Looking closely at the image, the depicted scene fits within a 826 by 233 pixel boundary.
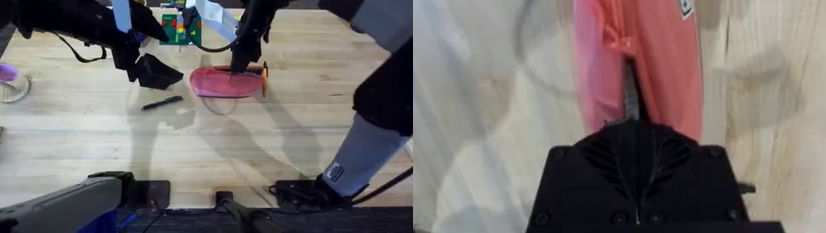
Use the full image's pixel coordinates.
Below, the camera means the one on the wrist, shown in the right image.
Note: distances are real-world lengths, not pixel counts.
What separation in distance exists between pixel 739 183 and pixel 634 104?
0.187m

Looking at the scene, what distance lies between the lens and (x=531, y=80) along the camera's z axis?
0.963 feet

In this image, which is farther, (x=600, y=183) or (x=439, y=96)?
(x=439, y=96)

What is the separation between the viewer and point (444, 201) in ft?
1.258

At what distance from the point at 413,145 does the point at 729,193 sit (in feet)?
1.114

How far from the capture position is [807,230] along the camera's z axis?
1.147ft

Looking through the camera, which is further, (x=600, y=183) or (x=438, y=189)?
(x=438, y=189)

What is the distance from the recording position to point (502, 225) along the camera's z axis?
39.4cm

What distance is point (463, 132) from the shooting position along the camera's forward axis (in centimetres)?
33.0

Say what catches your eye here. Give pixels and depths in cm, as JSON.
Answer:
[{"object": "bag", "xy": [635, 43], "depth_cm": 16.6}]

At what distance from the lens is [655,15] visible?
7.25 inches

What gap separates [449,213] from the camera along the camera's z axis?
0.393 m

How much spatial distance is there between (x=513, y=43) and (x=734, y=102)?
20.3 centimetres

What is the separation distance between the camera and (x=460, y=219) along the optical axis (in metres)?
0.396

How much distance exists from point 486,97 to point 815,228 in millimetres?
376

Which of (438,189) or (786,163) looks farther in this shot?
(438,189)

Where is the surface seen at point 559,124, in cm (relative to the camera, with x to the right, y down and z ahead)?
(-5.9, 0.8, 31.4)

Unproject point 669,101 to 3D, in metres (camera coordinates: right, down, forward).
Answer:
(0.031, -0.009, 0.194)
